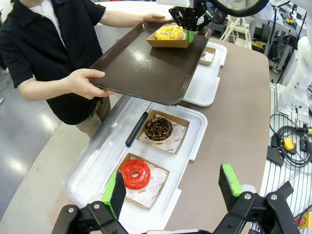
[request] Which one is closer to the lens, the red donut at (135, 174) or pixel (142, 33), in this image? Answer in a sentence.
[reply] Of the red donut at (135, 174) and pixel (142, 33), the shallower in depth is the red donut at (135, 174).
[request] Which is closer: pixel (117, 17), pixel (135, 199)? Answer in a sentence.
[reply] Comparing how far pixel (117, 17) and pixel (135, 199) are from the camera, the nearer is pixel (135, 199).
[request] Find the difference in distance from the camera, pixel (200, 87) versus pixel (46, 88). Answer in a sentence.
[reply] Pixel (200, 87) sits deeper in the scene than pixel (46, 88), by 30.5 centimeters.
